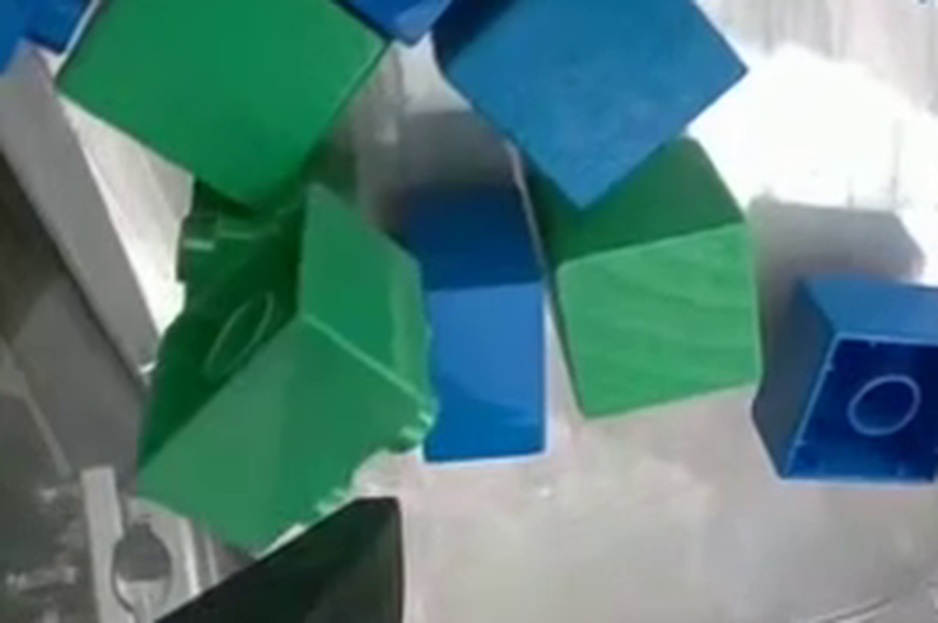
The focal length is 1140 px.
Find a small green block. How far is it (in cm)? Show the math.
Location: (649, 253)
Edge pixels: (557, 296), (752, 255)
Size in the image = sqrt((752 - 557)^2 + (296 - 255)^2) = 199 px
Physical size ≈ 2.9 cm
Depth = focal length * physical size / size in the image = 1140 * 2.9 / 199 = 16.6 cm
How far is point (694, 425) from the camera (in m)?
0.230
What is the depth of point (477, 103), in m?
0.146
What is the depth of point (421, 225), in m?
0.173
